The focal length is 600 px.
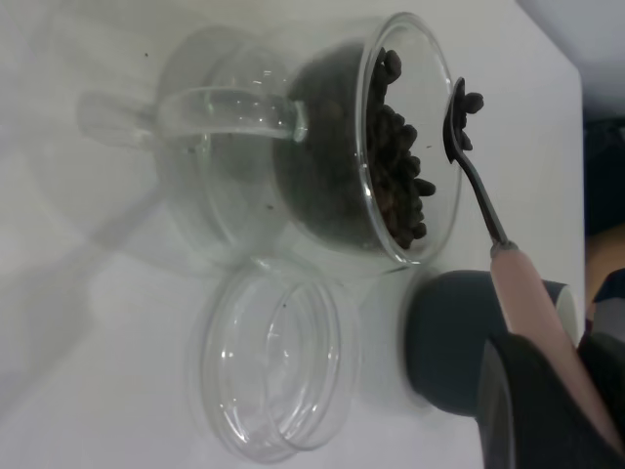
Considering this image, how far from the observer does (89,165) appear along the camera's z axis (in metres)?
0.194

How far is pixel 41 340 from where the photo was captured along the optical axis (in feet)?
0.588

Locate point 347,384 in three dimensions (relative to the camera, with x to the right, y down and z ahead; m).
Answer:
(0.015, 0.076, 0.319)

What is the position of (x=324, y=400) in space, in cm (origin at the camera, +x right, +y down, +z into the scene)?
(0.3, 8.0, 30.1)

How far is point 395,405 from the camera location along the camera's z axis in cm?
36.5

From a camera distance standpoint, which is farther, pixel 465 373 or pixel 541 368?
pixel 465 373

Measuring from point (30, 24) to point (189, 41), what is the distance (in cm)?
6.5

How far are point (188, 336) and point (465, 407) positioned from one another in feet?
0.655

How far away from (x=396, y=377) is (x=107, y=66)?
0.810 ft

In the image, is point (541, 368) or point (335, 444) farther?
point (335, 444)

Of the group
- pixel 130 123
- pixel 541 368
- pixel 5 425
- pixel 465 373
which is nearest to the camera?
pixel 541 368

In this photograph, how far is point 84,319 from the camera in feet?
0.628

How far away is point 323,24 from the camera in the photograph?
0.309 metres

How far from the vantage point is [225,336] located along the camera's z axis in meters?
0.243

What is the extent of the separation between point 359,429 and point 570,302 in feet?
0.505

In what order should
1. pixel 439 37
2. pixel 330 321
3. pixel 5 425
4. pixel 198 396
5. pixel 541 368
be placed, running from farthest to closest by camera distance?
1. pixel 439 37
2. pixel 330 321
3. pixel 198 396
4. pixel 5 425
5. pixel 541 368

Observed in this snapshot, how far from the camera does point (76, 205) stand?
19.0 centimetres

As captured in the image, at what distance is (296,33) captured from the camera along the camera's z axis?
289 mm

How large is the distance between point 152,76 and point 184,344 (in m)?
0.099

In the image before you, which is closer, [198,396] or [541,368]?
[541,368]

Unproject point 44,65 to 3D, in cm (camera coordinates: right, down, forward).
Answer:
(-8.3, -5.3, 18.2)

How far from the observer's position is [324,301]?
0.987 feet

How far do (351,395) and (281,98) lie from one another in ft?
0.627
